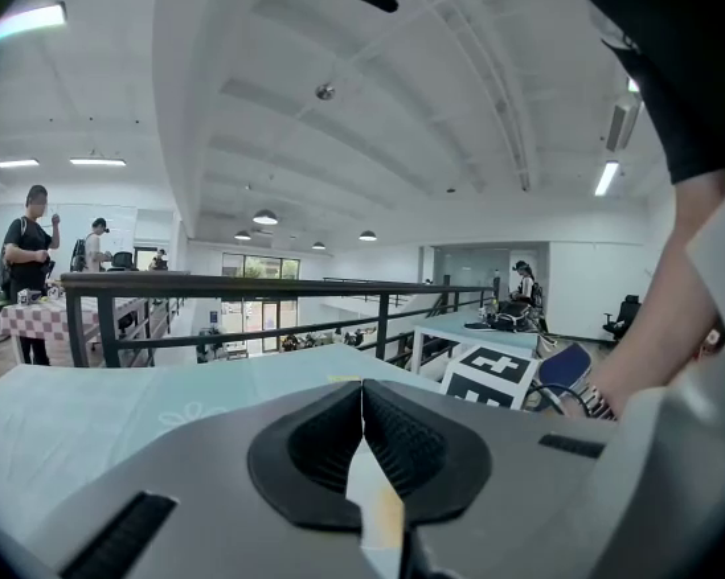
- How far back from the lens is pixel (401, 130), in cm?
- It's roughly 293.0 cm from the lens.
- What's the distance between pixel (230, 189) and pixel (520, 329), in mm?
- Roughly 6510 mm.
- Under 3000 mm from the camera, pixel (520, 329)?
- yes
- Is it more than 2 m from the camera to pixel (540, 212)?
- yes
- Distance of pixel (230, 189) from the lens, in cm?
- 451.9 cm from the camera.
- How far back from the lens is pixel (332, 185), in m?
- It's about 4.685 m away.
